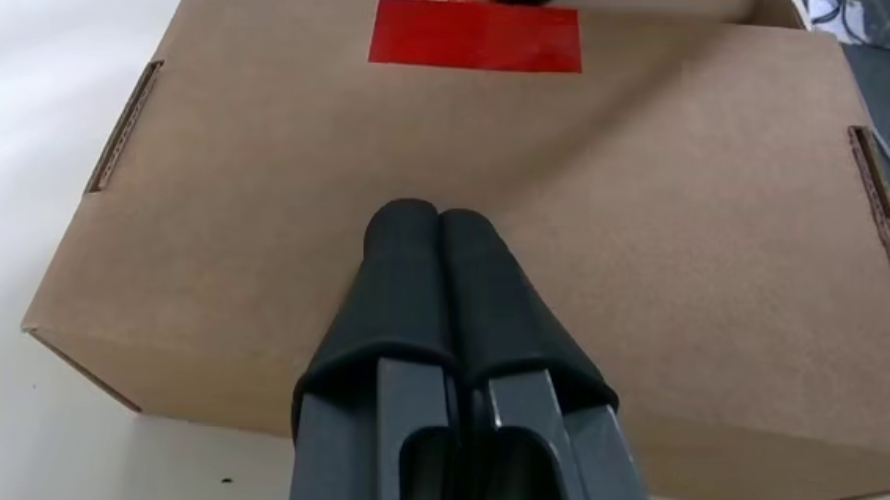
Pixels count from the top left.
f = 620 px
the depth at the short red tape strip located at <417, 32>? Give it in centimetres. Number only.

13.9

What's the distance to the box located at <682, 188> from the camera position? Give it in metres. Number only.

0.113

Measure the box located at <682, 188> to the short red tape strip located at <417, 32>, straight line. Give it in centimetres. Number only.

6.5

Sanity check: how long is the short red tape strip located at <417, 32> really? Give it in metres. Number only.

0.045

